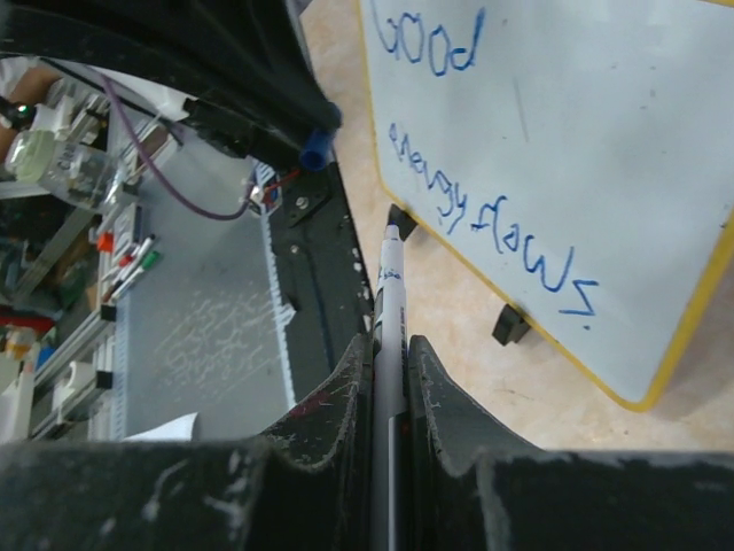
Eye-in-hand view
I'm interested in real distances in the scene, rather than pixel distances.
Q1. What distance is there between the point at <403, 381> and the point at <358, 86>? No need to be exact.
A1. roughly 535 mm

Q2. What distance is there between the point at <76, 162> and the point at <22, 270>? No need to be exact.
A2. roughly 3308 mm

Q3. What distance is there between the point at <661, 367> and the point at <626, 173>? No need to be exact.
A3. roughly 99 mm

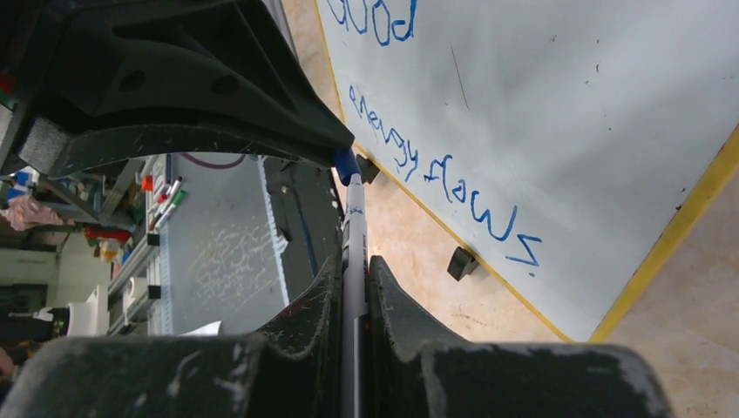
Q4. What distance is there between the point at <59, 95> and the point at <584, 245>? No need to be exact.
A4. roughly 206 mm

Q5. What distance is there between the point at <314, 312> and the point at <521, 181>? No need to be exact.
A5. roughly 149 mm

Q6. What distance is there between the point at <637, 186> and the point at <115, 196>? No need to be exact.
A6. roughly 4229 mm

